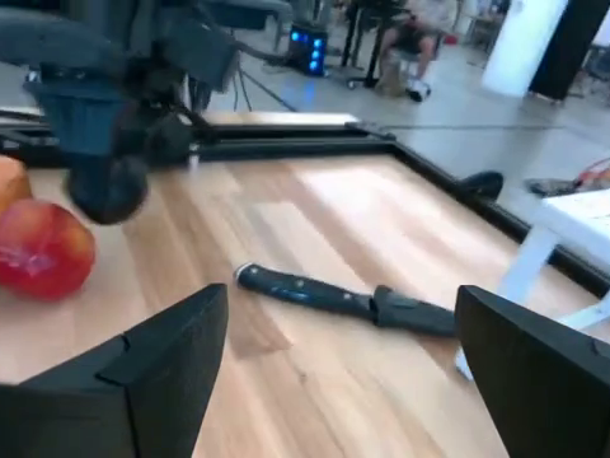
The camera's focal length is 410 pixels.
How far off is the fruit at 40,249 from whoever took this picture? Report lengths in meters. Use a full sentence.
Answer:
The distance from the camera to the fruit at 40,249 is 0.256 m.
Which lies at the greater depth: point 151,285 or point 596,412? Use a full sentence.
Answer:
When point 151,285 and point 596,412 are compared by camera distance, the farther is point 151,285.
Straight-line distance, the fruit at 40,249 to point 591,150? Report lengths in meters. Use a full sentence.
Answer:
The direct distance between the fruit at 40,249 and point 591,150 works out to 4.874 m.
